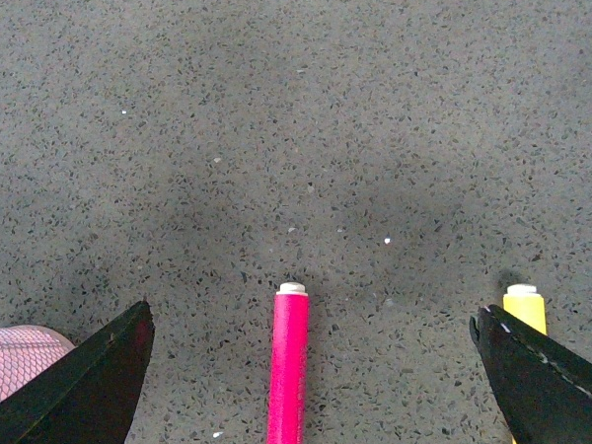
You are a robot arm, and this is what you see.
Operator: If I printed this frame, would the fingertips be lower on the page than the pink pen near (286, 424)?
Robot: no
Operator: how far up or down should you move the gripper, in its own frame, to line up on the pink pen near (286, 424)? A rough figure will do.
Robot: down by 8 centimetres
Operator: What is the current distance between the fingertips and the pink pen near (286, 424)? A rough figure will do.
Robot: about 9 centimetres
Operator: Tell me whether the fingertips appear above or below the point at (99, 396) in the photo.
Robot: above
